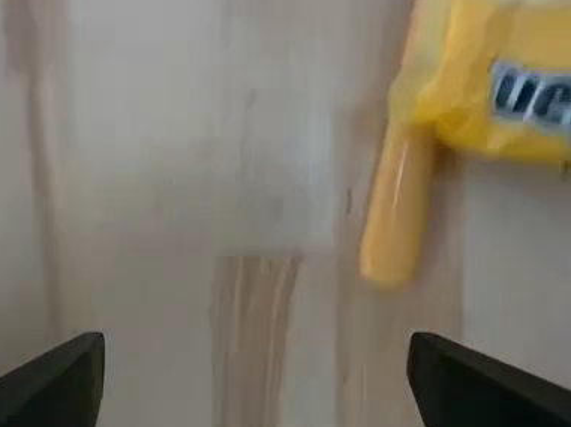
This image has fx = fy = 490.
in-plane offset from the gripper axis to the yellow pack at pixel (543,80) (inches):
3.1 right; 2.3 up
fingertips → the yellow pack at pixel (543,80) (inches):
4.2
